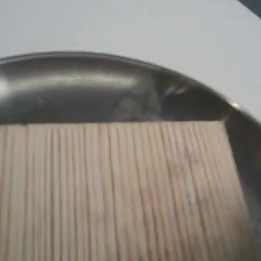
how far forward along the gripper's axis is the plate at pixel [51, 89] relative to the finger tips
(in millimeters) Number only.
120

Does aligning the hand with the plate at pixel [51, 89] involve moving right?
No

